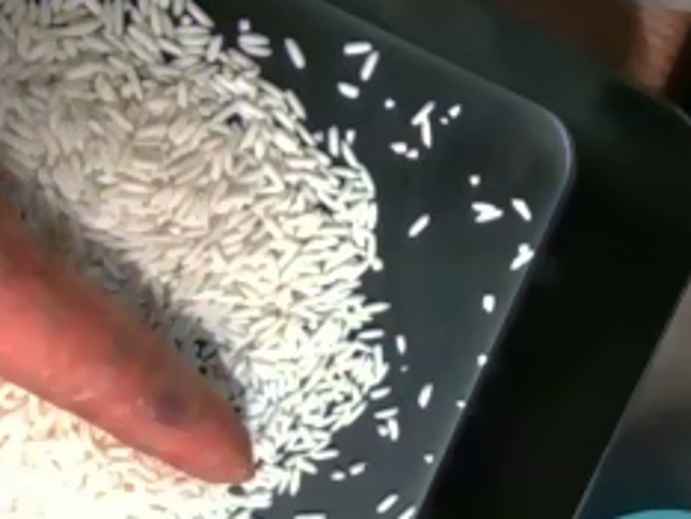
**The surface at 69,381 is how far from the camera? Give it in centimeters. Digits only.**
17.7

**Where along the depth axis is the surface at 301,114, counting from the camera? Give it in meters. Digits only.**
0.198

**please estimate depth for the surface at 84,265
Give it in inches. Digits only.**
7.5

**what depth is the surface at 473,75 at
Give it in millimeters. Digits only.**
209

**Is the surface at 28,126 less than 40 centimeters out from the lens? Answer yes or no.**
yes

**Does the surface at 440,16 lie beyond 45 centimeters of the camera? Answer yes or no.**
no

